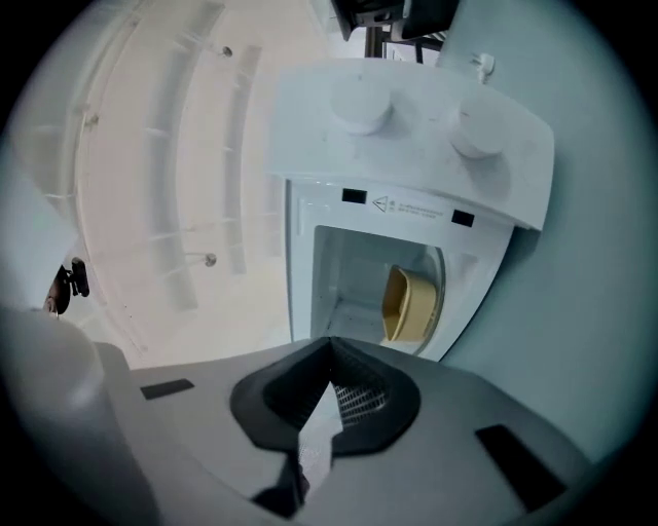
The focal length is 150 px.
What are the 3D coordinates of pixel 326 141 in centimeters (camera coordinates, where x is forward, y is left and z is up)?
(8.5, 0.3, 8.0)

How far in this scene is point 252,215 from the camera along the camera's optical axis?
354.4 centimetres

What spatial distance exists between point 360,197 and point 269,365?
0.134m

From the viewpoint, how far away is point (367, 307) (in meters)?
0.464

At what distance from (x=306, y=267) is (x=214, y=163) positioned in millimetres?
3614

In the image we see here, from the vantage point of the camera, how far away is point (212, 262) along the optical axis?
193.8 cm

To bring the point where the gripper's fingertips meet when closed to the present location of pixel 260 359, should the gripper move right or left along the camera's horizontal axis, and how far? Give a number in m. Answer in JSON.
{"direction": "left", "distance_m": 0.029}

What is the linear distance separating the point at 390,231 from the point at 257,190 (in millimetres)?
4275

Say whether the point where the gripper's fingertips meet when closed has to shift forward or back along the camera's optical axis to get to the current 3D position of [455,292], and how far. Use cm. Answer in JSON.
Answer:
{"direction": "forward", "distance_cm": 4.5}

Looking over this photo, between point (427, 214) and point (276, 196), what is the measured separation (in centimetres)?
478.1

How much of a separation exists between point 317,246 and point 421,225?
4.12 inches

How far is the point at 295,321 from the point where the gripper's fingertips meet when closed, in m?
0.113

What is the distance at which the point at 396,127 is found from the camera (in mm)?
71

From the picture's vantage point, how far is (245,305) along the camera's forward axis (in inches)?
115.04

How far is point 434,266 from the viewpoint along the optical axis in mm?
218

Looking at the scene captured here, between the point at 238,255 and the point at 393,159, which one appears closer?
the point at 393,159

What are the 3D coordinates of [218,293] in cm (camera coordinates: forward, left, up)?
(293.0, 246.7, -64.4)

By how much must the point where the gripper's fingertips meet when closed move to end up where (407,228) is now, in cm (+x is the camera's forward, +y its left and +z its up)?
(1.9, -7.3, 8.4)

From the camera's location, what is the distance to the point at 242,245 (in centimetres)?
342.5

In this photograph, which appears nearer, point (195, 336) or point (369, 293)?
point (369, 293)

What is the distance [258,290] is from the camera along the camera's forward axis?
11.045ft

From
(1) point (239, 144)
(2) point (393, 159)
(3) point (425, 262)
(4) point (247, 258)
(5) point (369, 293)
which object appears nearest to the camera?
(2) point (393, 159)

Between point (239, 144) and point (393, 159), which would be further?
point (239, 144)

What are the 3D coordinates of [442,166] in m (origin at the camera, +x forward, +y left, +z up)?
(0.074, -0.068, 0.060)

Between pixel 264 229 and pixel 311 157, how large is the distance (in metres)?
4.443

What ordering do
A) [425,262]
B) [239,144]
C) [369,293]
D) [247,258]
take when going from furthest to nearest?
[247,258] > [239,144] > [369,293] > [425,262]

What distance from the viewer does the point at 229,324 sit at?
2.472 metres
